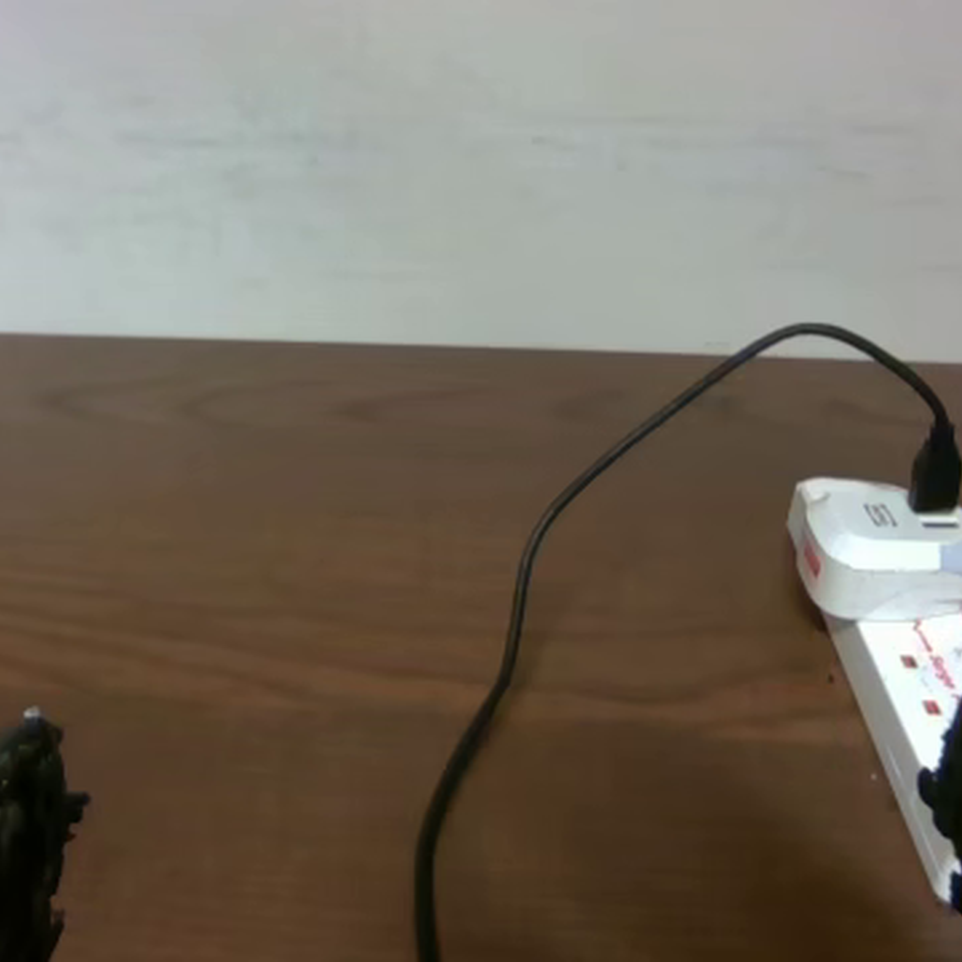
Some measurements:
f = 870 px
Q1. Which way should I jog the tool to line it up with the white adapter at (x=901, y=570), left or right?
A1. I'd say right.

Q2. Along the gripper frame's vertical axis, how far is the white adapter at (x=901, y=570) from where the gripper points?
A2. Go 91 millimeters down.

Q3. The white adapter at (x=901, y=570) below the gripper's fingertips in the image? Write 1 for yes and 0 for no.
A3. 0.

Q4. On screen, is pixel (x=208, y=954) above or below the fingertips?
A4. Pixel (x=208, y=954) appears below the fingertips in the image.

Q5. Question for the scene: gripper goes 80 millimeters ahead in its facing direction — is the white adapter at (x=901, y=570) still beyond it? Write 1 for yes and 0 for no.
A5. 1

